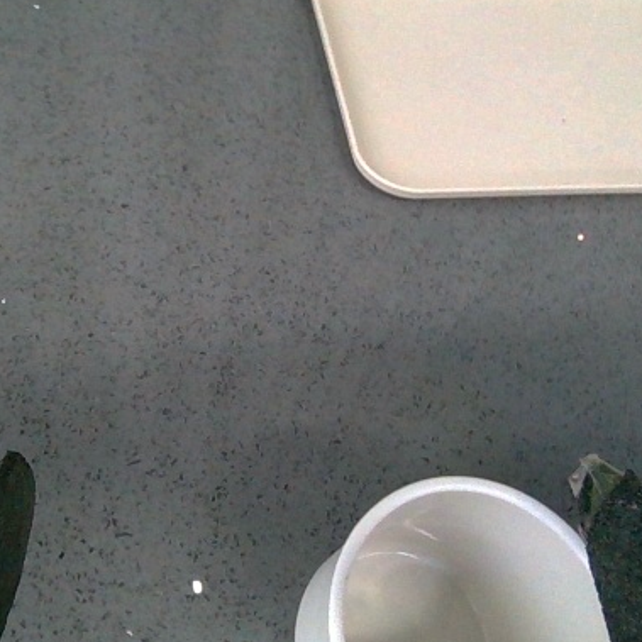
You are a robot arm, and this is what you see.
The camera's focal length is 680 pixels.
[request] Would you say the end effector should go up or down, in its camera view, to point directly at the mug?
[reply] Down, in the camera frame.
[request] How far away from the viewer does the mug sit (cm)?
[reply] 27.5 cm, roughly.
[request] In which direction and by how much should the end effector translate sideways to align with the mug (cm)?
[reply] Best guess: 7.9 cm right.
